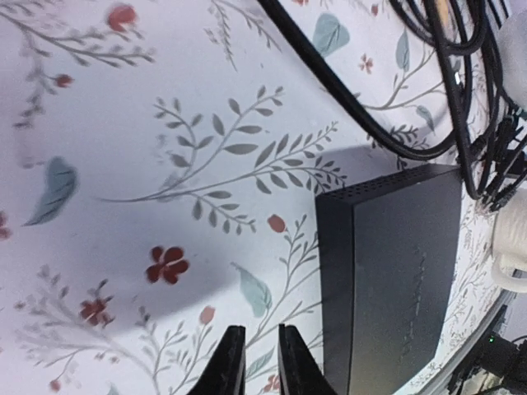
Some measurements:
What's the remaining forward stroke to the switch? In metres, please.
about 0.03 m
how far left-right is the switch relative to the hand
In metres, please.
0.06 m right
